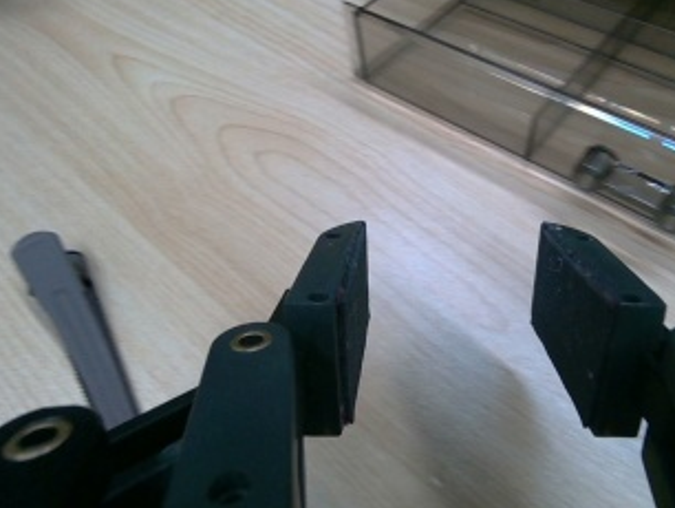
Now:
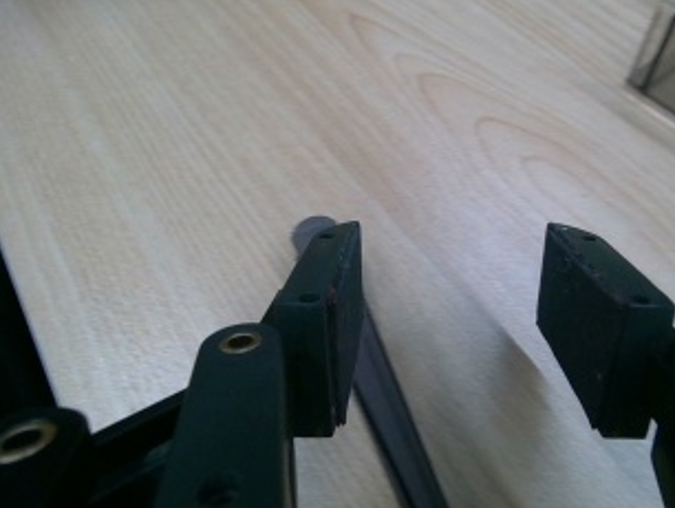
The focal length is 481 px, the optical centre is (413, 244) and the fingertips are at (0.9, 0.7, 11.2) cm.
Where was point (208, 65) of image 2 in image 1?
out of view
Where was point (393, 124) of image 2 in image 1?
[143, 145]
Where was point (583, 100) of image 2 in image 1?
[316, 96]
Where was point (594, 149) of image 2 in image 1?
[321, 135]
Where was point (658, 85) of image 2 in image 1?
[378, 74]
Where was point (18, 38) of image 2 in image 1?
out of view
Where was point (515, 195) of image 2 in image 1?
[246, 185]
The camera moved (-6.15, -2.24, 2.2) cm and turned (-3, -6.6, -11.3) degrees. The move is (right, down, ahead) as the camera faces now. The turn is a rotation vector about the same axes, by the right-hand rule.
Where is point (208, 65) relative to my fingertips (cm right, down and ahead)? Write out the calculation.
Same point in image 1: out of view, so can't triangulate
Depth by eye ≈ 17.7 cm
Right of the camera = (x - centre x) × depth / focal length = (208 - 413) × 17.7 / 481 = -7.5 cm
Down from the camera = (y - centre y) × depth / focal length = (65 - 244) × 17.7 / 481 = -6.6 cm
Offset = (right, down, depth) - fingertips = (-7.5, -6.6, 17.7) - (0.9, 0.7, 11.2) = (-8.4, -7.3, 6.5) cm
Between the fingers? no
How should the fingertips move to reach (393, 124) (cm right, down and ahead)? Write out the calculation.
Same point in image 1: (143, 145)
Lens distortion: small
Corrected for the turn = (143, 145) rotated by (3, 6.6, 11.3) degrees = (234, 81)
Disparity in x = 234 - 393 = -159 px
Pixels from centre = 234 - 413 = -179 px
Depth = (focal length × move right - pixels from centre × move ahead) / disparity = (481 × (-6.15) - (-179) × 2.2) / (-159) = (-2958.15 - (-393.8)) / (-159) = -2564.35 / (-159) = 16.1 cm
Right of the camera = (x - centre x) × depth / focal length = (393 - 413) × 16.1 / 481 = -0.7 cm
Down from the camera = (y - centre y) × depth / focal length = (124 - 244) × 16.1 / 481 = -4.0 cm
Offset = (right, down, depth) - fingertips = (-0.7, -4.0, 16.1) - (0.9, 0.7, 11.2) = (-1.6, -4.7, 4.9) cm
Between the fingers? no
